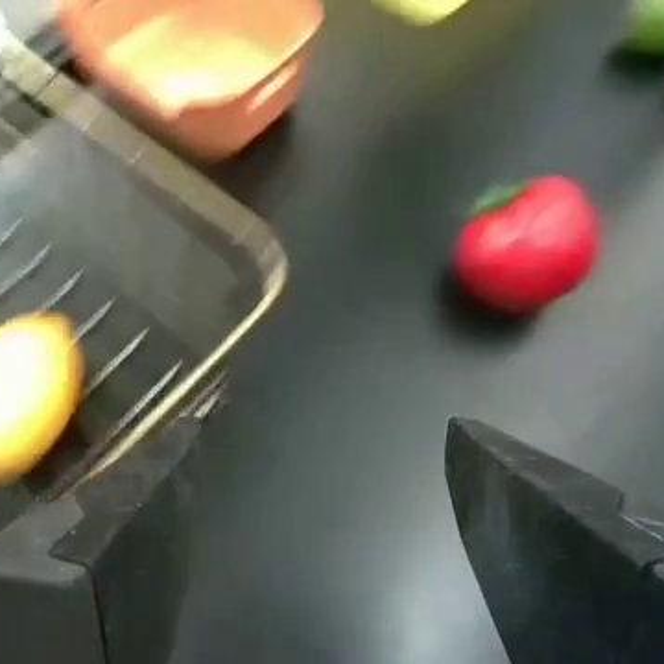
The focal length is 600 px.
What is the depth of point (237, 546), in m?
0.289
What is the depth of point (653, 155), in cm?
39.1
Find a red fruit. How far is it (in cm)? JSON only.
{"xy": [528, 246], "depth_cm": 29.1}
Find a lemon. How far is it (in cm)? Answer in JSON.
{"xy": [2, 412], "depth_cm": 26.3}
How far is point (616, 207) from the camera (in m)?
0.374
